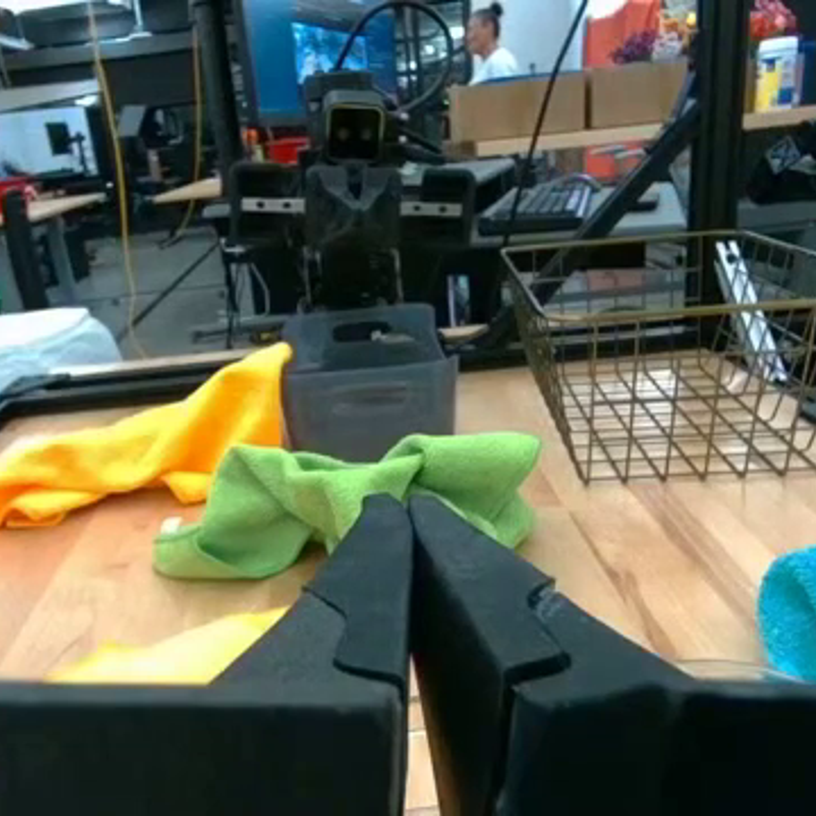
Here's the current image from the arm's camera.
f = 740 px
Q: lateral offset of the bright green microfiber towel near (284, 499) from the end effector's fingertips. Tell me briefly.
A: For the bright green microfiber towel: 4 cm left.
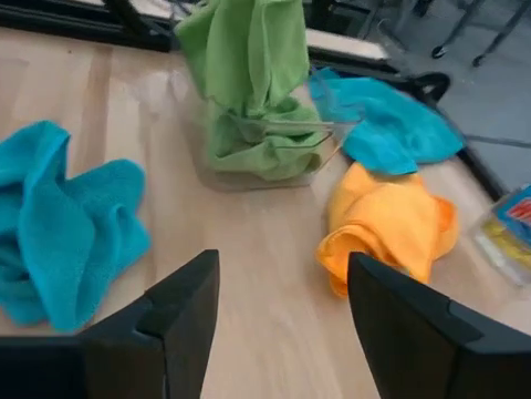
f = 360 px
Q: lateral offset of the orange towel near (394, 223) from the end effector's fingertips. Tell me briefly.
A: For the orange towel near (394, 223): 13 cm right.
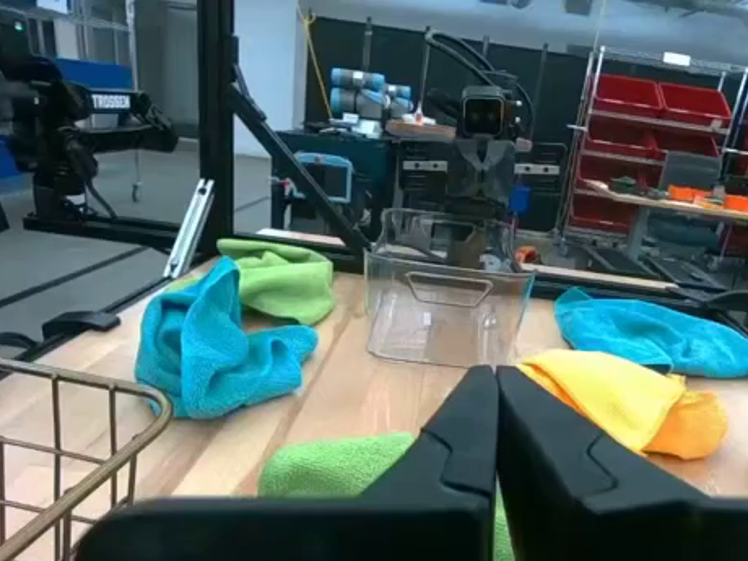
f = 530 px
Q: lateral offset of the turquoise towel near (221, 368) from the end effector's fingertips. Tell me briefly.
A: For the turquoise towel near (221, 368): 18 cm left.
